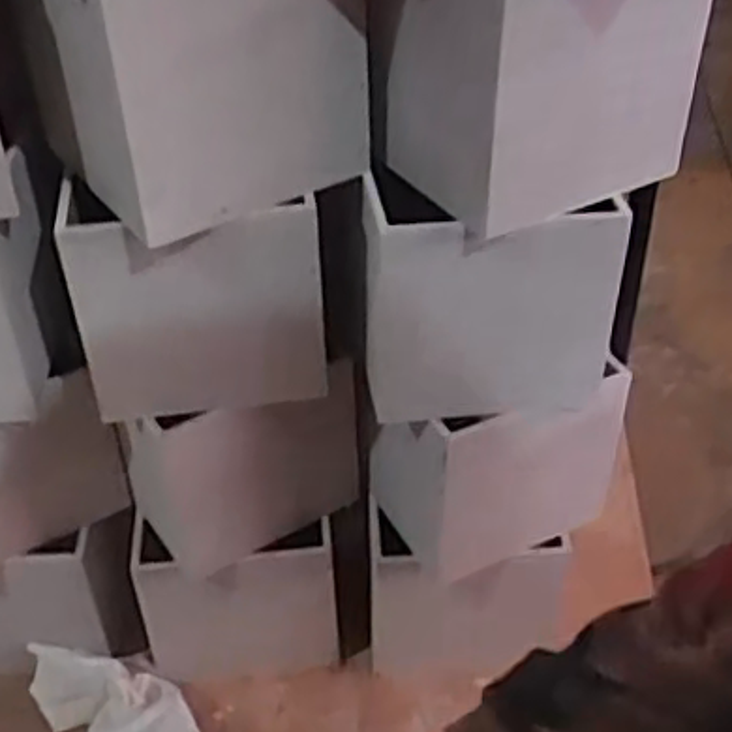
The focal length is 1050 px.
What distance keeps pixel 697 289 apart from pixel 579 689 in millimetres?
1807

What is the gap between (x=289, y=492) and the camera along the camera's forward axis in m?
0.577

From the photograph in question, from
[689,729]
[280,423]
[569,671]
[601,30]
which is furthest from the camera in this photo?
[280,423]

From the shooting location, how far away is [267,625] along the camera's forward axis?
1.996 ft

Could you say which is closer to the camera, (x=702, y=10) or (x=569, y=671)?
(x=569, y=671)

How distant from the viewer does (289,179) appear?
0.456 metres

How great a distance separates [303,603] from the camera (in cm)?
60.2

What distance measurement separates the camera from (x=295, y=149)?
0.453m

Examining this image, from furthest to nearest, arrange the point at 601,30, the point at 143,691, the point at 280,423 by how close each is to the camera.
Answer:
the point at 143,691 > the point at 280,423 > the point at 601,30

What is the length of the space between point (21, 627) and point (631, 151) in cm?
44.3

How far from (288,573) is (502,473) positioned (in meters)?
0.139

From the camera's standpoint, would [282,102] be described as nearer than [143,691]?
Yes

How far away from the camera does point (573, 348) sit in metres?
0.504

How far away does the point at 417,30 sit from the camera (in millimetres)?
418

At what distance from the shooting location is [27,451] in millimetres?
549

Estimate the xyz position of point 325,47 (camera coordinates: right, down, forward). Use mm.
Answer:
(-17, -132, 436)

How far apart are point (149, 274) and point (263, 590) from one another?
8.39 inches

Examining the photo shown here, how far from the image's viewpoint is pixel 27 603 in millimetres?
616

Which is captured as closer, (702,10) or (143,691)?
(702,10)

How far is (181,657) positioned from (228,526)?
112 millimetres

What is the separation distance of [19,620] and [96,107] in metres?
0.335

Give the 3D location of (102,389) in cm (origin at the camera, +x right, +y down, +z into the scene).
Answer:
(-12.5, 1.1, 50.0)

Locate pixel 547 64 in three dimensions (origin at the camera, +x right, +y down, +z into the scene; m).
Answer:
(0.070, -0.116, 0.405)
